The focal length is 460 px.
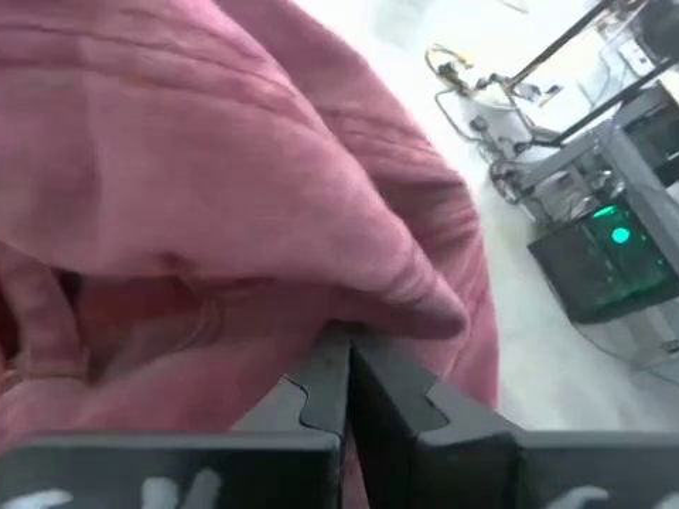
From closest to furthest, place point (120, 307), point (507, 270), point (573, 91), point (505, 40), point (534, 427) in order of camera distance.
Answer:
point (120, 307)
point (534, 427)
point (507, 270)
point (573, 91)
point (505, 40)

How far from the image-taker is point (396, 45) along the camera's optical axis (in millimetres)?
2660

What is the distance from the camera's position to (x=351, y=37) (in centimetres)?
240.5

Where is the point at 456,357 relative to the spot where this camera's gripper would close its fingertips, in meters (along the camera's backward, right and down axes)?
(-0.005, 0.027, 0.006)

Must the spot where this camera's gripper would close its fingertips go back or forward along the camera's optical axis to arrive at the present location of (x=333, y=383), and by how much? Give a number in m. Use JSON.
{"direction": "back", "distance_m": 0.037}

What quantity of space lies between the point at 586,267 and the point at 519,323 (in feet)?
1.688

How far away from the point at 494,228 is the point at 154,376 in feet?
7.689

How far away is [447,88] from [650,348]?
71.72 inches

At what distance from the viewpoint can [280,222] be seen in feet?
0.306

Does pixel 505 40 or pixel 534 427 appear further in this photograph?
pixel 505 40

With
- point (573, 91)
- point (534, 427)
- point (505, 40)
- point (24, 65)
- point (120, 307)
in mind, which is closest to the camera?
point (24, 65)

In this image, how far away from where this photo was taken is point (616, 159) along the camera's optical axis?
2.327 meters

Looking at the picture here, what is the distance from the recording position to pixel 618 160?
232.2 centimetres

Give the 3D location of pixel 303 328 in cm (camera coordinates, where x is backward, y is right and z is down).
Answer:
(-10.7, -0.9, 1.7)

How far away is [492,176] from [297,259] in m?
2.635

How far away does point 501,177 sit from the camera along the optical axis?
8.456ft

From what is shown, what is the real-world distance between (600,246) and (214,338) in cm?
246.7

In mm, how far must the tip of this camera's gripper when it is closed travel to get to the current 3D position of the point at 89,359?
73

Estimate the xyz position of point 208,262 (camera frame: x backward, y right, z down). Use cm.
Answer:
(-9.8, -2.9, 0.2)

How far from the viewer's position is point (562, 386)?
200.0cm

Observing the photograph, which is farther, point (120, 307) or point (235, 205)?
point (120, 307)

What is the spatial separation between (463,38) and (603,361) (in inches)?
89.06

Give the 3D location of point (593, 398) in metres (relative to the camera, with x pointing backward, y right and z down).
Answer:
(-2.100, 1.109, 0.631)

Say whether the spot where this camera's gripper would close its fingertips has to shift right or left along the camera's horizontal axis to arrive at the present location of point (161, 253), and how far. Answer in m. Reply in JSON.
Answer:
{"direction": "left", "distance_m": 0.040}

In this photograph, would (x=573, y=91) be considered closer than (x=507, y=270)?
No

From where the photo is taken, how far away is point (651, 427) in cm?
226.5

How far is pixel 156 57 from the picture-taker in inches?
3.50
